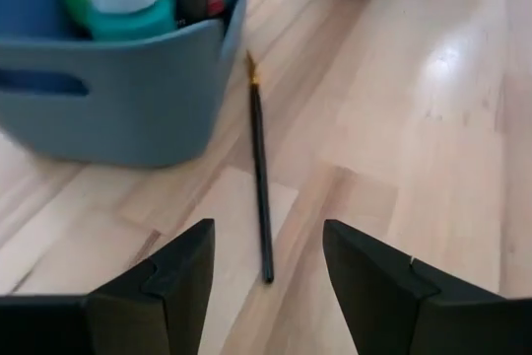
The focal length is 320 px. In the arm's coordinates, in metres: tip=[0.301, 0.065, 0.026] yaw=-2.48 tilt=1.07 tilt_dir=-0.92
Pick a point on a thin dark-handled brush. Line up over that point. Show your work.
Thin dark-handled brush: pixel (255, 98)
Spot straight below the gripper: (265, 279)
Gap right in the picture ≈ -0.001 m
Gap up in the picture ≈ 0.119 m
Picture right, in the arm's axes = (cos(yaw), sin(yaw)) = (cos(-2.48), sin(-2.48)) = (-0.789, -0.614)
Picture up, in the arm's axes = (-sin(yaw), cos(yaw)) = (0.614, -0.789)
Move = gap right × picture right + gap up × picture up = -0.001 × (-0.789, -0.614) + 0.119 × (0.614, -0.789) = (0.074, -0.093) m
Target = tip + move = (0.301, 0.065) + (0.074, -0.093) = (0.375, -0.028) m
Length of the move = √(0.074² + (-0.093)²) = 0.119 m
Lined up before moving (within 0.02 m)? 0.119 ≥ 0.02, so no
